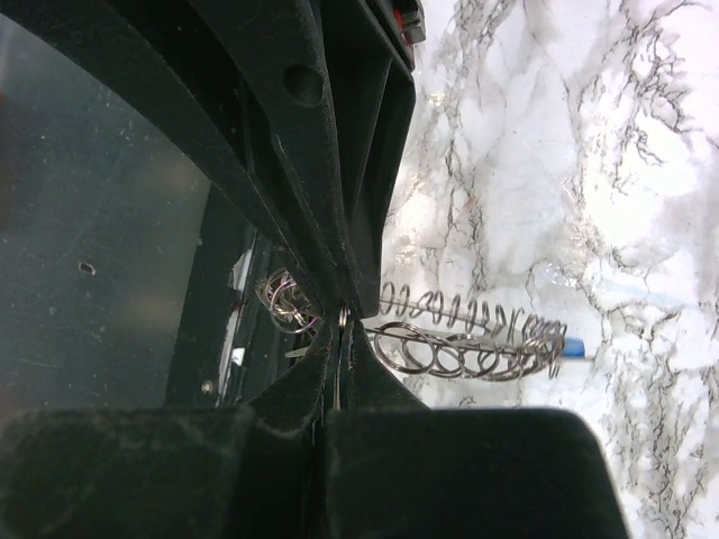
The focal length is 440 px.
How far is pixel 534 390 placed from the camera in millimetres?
325

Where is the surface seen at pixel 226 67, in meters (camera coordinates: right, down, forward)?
(-0.032, -0.048, 0.103)

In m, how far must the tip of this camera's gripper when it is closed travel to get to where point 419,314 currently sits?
0.214

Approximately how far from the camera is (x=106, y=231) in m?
0.467

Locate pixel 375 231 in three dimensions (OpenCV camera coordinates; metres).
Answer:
(0.004, -0.013, 0.144)

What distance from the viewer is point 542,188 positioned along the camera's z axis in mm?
336

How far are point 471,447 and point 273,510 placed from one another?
2.8 cm

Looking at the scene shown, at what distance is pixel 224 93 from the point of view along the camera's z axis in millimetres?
102

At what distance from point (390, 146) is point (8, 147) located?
59.0 centimetres

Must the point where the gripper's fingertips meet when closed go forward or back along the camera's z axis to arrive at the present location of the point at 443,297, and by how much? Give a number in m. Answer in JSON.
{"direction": "forward", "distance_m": 0.203}

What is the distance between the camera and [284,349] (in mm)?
394

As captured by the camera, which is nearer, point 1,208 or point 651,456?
point 651,456

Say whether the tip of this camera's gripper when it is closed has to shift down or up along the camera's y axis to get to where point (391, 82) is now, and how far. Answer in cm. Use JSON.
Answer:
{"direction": "up", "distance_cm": 7.9}

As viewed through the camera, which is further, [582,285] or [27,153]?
[27,153]

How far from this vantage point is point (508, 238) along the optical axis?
0.340 m

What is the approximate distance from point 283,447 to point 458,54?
38.8cm

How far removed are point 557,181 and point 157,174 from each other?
0.379 meters

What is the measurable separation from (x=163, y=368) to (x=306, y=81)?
1.330ft

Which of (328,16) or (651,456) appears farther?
(651,456)

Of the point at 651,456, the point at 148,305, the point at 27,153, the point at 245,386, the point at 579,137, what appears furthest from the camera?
the point at 27,153

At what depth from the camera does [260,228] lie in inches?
4.93

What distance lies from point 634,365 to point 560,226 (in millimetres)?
111

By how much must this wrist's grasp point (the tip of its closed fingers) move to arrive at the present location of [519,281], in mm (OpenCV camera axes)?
(125, -13, 186)

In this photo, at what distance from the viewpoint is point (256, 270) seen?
405mm

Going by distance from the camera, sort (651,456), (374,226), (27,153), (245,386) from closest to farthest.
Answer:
(374,226) → (651,456) → (245,386) → (27,153)

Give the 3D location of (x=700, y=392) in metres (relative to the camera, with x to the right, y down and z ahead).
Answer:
(0.227, 0.081, 0.292)

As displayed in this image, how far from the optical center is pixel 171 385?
0.422 metres
